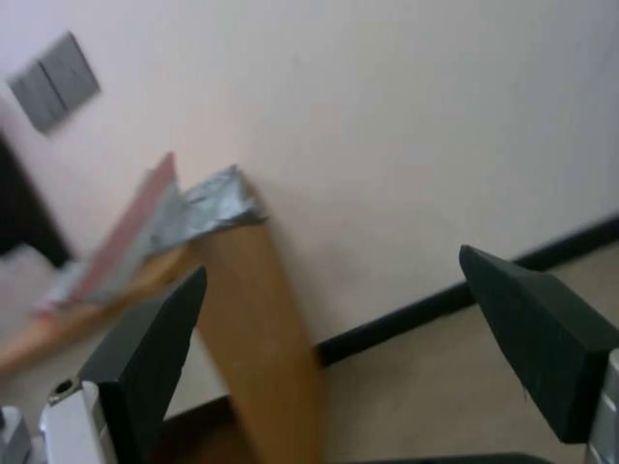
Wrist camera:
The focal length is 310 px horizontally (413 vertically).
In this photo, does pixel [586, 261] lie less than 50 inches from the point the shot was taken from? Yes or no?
yes
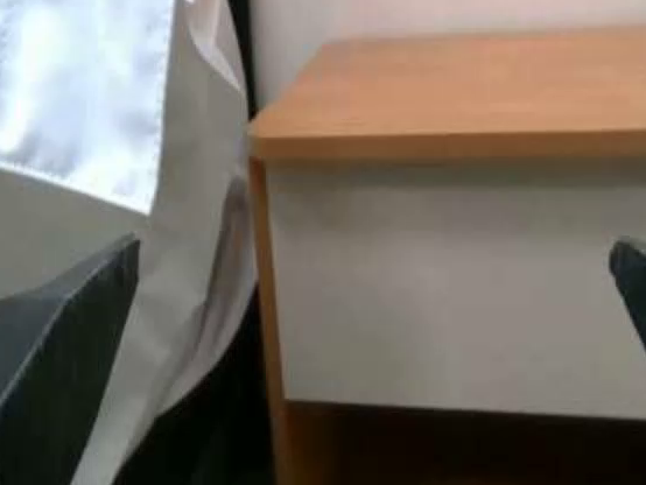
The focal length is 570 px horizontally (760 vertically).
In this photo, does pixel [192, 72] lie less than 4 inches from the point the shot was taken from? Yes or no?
no
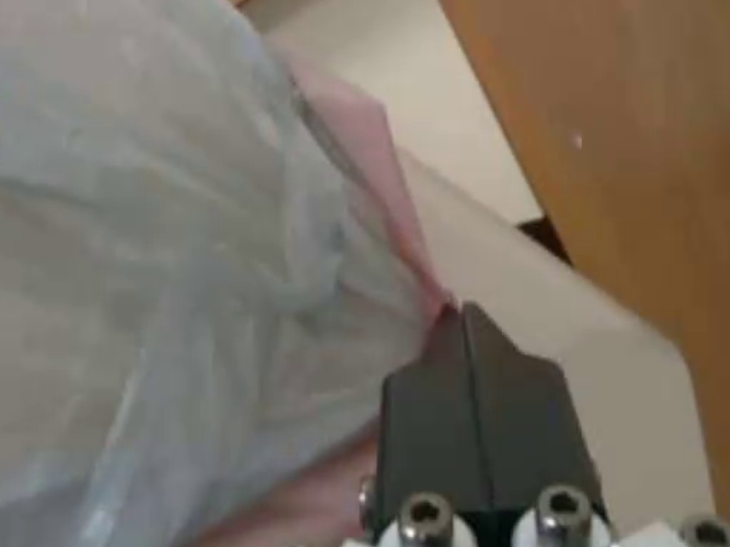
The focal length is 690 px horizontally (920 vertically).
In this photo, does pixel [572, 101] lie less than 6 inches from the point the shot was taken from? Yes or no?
no
